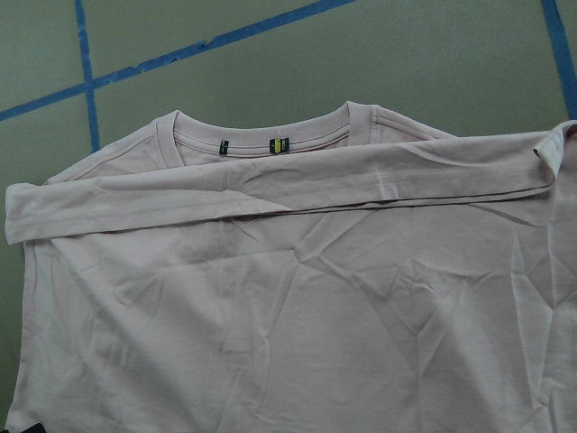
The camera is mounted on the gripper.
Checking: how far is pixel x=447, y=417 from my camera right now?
About 28.9cm.
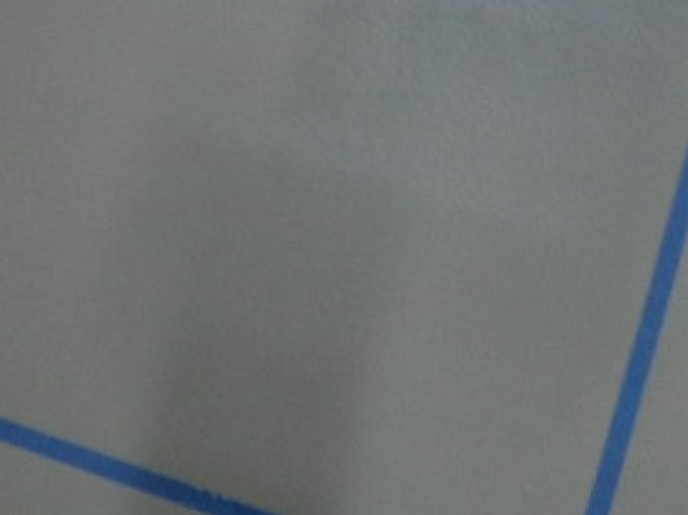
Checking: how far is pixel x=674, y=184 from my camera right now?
About 38.3cm.
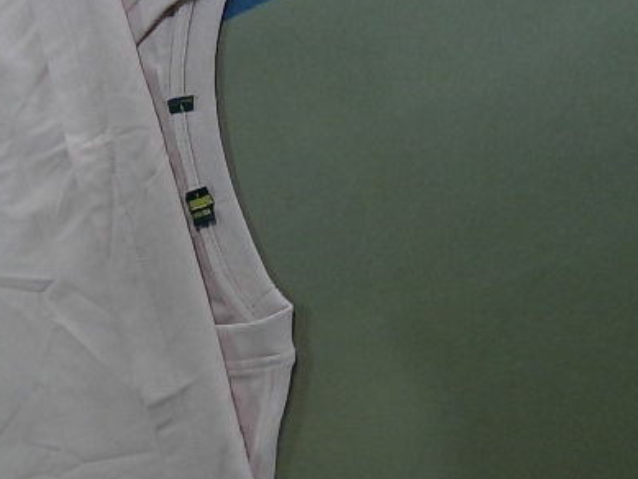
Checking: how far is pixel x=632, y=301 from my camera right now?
About 29.1cm.
